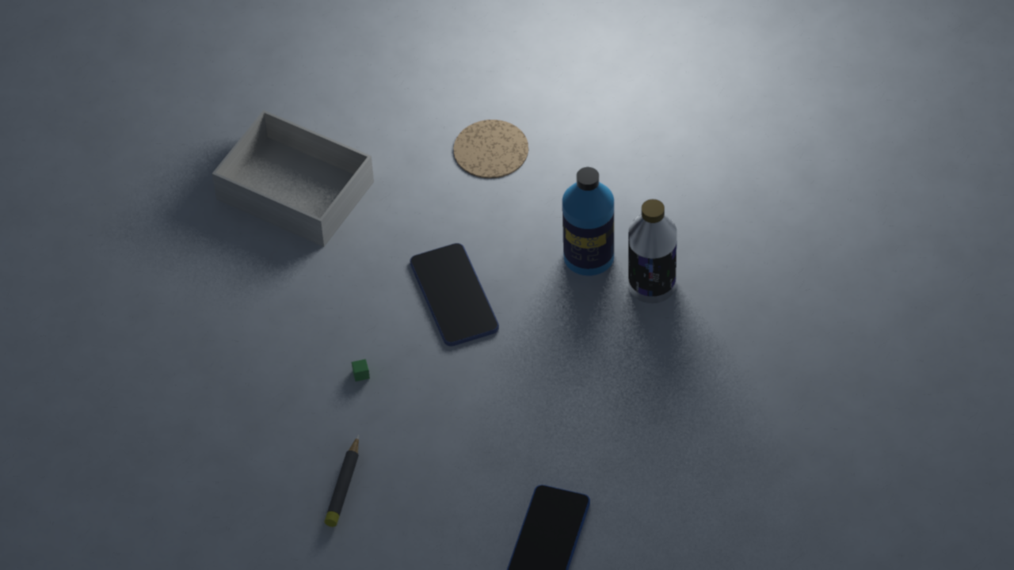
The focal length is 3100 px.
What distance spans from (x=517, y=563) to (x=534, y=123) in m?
0.725

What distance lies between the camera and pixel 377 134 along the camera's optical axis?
14.084ft

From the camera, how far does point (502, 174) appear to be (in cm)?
423.6

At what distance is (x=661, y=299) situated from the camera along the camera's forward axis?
409.6 cm

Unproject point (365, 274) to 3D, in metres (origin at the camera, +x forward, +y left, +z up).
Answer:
(4.143, 0.189, 0.014)

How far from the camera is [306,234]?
4175 mm

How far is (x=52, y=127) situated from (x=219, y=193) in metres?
0.281

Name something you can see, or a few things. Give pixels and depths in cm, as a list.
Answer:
- block [360, 370]: 402.2 cm
- coaster [491, 149]: 426.5 cm

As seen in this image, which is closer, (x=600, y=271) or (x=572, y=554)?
(x=572, y=554)

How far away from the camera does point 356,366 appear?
4.026m

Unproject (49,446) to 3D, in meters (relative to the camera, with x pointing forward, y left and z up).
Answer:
(3.987, 0.588, -0.208)

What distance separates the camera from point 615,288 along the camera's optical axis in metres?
4.116

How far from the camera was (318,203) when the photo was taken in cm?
421.7

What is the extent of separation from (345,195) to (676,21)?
57.3 cm

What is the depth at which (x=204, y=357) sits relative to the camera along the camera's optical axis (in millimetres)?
4067

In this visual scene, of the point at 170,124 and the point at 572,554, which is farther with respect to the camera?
the point at 170,124

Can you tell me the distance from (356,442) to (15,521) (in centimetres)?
44.3
